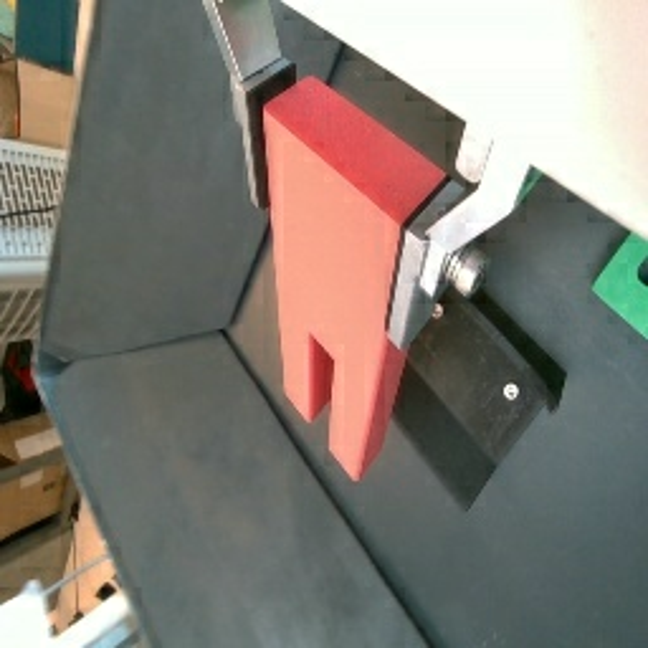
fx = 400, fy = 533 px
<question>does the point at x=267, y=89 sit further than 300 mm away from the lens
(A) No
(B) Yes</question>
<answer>(A) No</answer>
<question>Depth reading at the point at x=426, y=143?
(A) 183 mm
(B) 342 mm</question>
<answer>(B) 342 mm</answer>
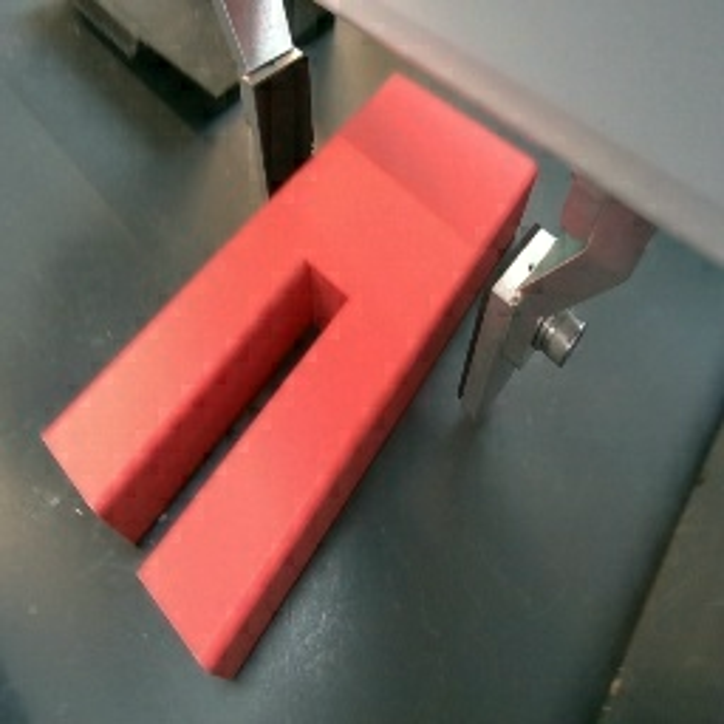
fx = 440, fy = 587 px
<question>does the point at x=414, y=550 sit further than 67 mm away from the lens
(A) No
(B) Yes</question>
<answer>(B) Yes</answer>
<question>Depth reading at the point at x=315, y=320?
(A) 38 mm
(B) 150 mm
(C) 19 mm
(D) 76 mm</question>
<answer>(B) 150 mm</answer>
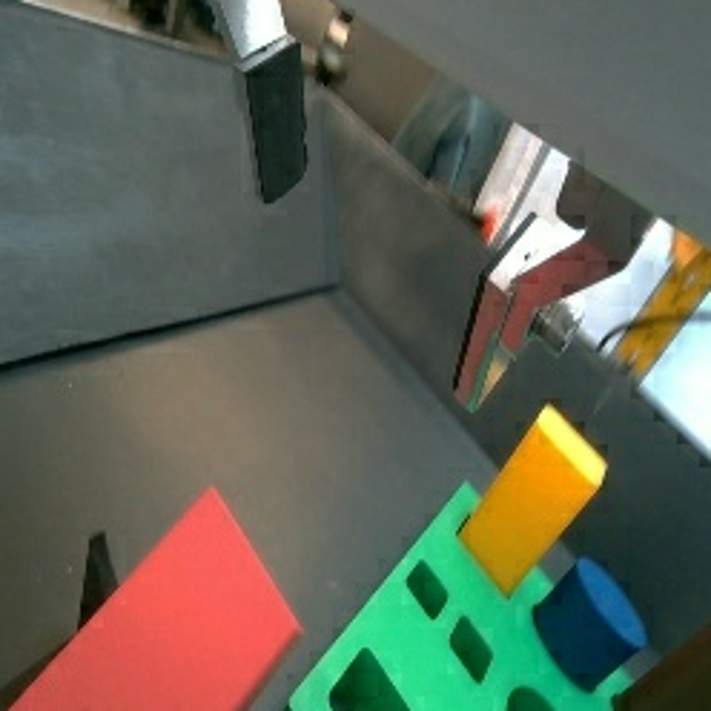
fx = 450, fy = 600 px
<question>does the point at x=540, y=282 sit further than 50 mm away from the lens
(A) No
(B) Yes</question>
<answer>(B) Yes</answer>
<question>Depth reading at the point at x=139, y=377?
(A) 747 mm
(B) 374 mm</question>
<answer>(B) 374 mm</answer>
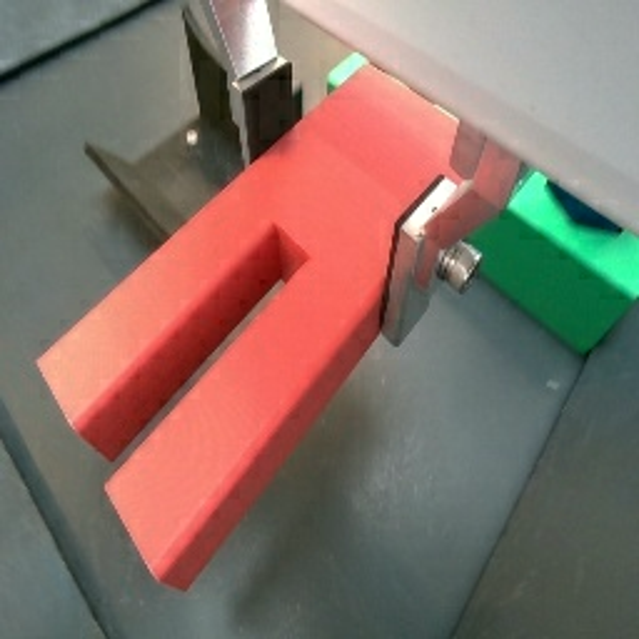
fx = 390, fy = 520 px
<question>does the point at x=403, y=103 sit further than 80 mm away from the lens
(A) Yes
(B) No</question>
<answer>(A) Yes</answer>
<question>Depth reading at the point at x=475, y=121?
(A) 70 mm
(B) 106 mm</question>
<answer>(A) 70 mm</answer>
